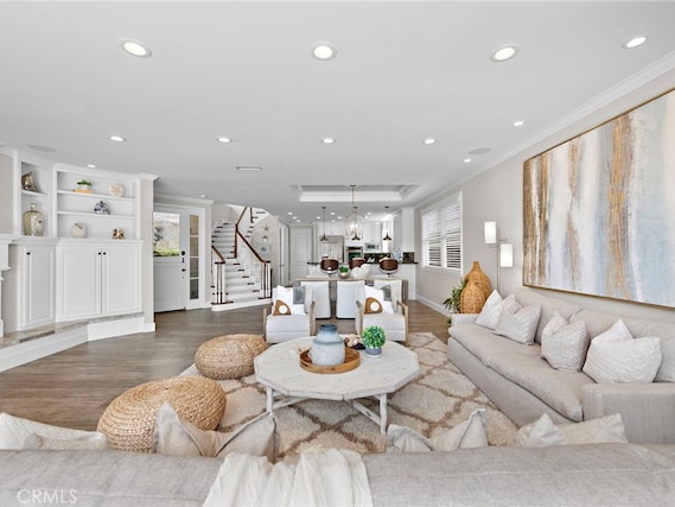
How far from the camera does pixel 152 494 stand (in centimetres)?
59

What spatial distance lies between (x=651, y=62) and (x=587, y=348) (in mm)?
2114

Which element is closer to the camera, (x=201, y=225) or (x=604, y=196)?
(x=604, y=196)

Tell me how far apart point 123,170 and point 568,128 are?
5.98 metres

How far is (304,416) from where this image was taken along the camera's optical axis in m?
2.37

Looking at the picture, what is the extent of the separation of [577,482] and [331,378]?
169 centimetres

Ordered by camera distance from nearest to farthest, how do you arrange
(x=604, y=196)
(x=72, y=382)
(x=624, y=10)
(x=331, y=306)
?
(x=624, y=10), (x=604, y=196), (x=72, y=382), (x=331, y=306)

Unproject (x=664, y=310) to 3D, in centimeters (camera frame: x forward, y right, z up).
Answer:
(213, 232, -41)

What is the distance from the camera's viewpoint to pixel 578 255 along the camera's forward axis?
111 inches

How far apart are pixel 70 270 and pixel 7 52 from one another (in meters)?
3.49

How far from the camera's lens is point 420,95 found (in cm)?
253

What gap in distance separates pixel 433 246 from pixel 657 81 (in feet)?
16.2

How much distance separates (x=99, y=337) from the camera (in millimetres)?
4601

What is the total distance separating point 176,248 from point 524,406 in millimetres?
7063

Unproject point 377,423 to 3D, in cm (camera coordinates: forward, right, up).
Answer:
(218, 29, -124)

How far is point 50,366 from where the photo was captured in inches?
137

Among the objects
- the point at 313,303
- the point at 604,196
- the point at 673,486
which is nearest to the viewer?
the point at 673,486

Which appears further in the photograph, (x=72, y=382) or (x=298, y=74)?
(x=72, y=382)

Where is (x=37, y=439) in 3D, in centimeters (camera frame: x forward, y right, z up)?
(84, -86, -53)

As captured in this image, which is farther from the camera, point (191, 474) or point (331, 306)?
point (331, 306)

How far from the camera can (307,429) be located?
7.25ft

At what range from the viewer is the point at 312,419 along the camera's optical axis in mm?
2328

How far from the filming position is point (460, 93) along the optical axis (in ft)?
8.19
